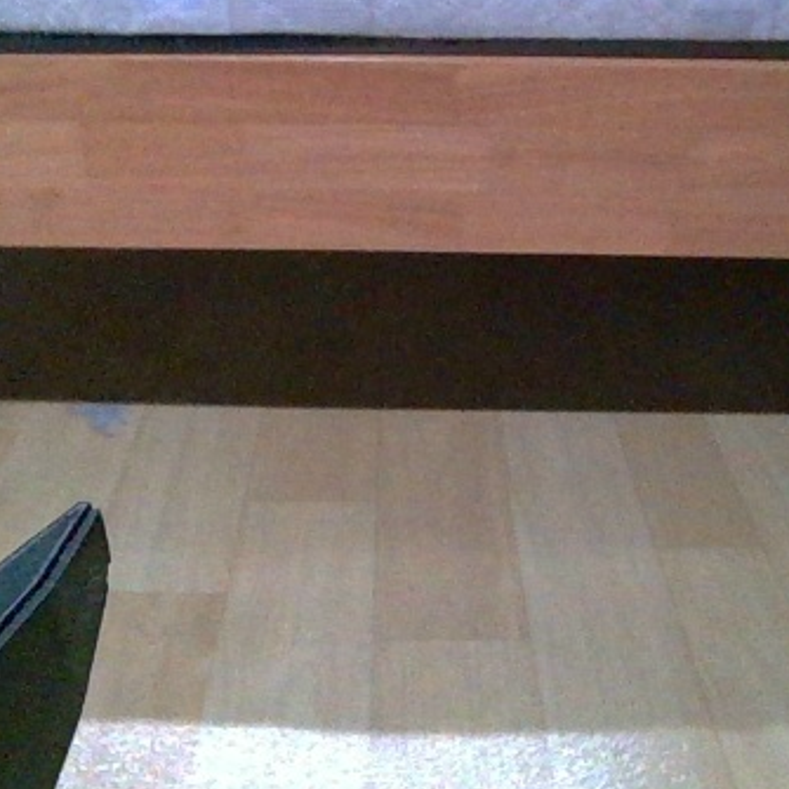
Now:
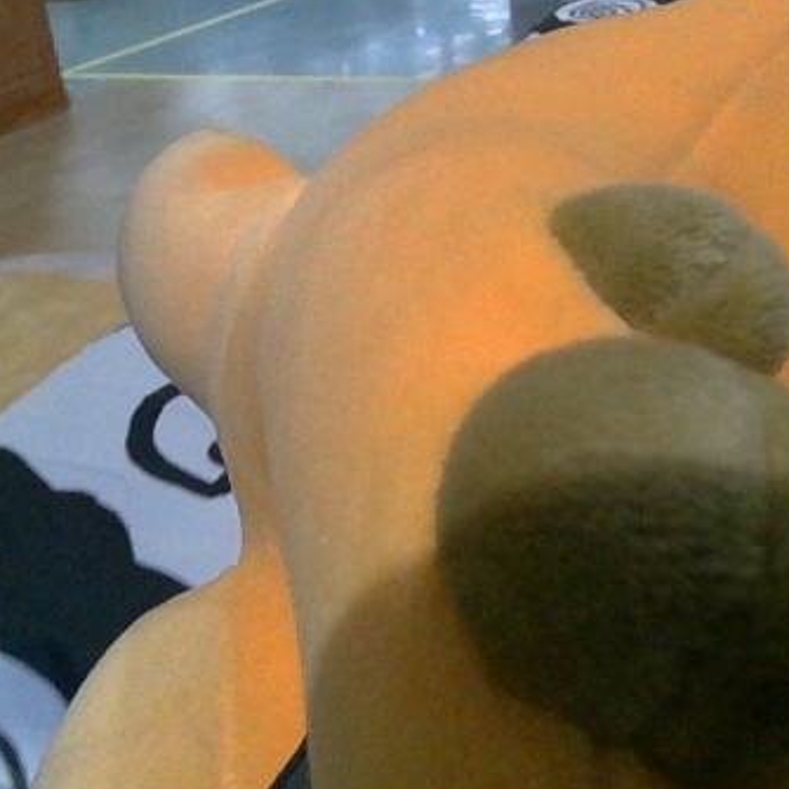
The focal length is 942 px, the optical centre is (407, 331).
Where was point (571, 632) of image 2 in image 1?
on the gripper
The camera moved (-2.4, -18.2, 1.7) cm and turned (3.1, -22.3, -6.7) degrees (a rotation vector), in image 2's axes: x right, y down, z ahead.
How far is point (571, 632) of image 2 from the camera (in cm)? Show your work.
Same point in image 1: it moves with the camera, so can't triangulate
Depth ≈ 5.0 cm
